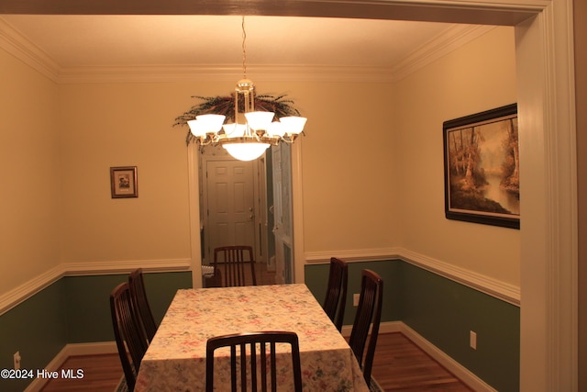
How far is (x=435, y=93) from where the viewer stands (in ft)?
11.7

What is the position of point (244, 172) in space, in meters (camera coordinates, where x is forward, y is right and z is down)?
(7.73, -0.84, -0.41)

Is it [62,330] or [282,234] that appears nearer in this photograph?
[62,330]

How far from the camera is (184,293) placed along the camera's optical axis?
124 inches

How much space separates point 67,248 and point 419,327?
10.5 feet

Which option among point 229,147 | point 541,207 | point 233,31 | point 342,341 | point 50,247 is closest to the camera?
point 541,207

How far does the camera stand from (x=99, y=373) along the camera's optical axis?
140 inches

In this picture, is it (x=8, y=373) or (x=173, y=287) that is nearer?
(x=8, y=373)

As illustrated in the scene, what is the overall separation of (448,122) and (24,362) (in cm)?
343

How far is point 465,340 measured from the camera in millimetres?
3227

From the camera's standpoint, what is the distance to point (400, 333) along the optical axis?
4.31 m

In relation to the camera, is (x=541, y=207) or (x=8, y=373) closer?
(x=541, y=207)

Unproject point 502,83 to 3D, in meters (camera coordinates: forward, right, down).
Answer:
(2.75, 1.27, -0.69)

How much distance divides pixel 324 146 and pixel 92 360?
9.06 feet

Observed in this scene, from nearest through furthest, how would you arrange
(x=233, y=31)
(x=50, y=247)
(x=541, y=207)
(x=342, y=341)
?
1. (x=541, y=207)
2. (x=342, y=341)
3. (x=233, y=31)
4. (x=50, y=247)

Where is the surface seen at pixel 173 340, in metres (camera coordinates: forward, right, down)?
(2.19, -0.58, 0.70)

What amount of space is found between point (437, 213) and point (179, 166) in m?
2.26

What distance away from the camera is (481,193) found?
117 inches

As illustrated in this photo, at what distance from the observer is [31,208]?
3307mm

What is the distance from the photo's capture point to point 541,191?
4.47 ft

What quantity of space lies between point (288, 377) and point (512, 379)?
5.23ft

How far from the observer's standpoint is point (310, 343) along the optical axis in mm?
2086

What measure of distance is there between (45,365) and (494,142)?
3.61 m
